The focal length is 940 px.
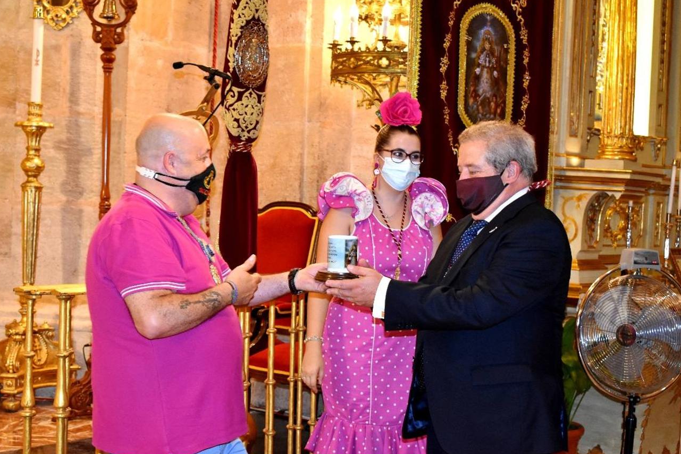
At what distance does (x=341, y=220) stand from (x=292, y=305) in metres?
0.64

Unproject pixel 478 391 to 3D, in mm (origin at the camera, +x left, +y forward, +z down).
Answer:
(-424, 2900, 505)

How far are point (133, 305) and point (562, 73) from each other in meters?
3.94

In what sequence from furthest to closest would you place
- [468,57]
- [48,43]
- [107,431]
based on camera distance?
[48,43]
[468,57]
[107,431]

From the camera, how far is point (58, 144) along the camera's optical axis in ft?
20.7

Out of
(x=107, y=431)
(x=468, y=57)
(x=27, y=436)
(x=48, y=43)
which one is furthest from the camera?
(x=48, y=43)

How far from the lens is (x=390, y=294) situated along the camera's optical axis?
3.03m

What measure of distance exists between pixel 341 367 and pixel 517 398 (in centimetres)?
98

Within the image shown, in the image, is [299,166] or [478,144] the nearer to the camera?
[478,144]

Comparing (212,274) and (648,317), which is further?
(648,317)

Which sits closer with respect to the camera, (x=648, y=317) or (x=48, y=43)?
(x=648, y=317)

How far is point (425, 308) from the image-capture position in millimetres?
2921

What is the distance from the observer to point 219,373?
2848mm

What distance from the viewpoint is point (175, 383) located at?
2.73 metres

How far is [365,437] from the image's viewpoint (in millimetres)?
3651

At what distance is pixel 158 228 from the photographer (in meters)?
2.77

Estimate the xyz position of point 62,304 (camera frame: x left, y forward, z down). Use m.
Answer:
(1.03, 3.48, 0.29)

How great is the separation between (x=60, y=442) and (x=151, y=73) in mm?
3615

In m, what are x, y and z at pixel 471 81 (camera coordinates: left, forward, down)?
(-0.73, 5.25, -0.81)

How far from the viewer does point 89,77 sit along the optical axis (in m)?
6.30

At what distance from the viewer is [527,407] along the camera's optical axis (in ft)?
9.45

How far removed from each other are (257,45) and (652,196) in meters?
3.23

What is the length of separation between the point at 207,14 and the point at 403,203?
3.51m
